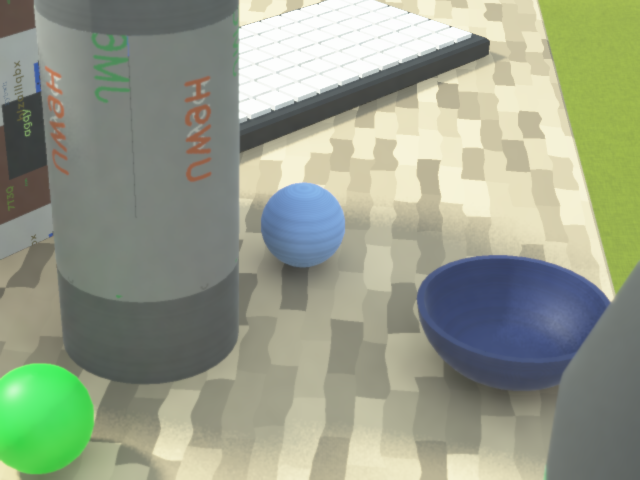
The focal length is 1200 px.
Teleop here, how wide is the ball seen at column 302, row 224 so I can set the jaws?
3.9 centimetres

From the camera, how far is the ball seen at column 302, row 224?
55.3 centimetres

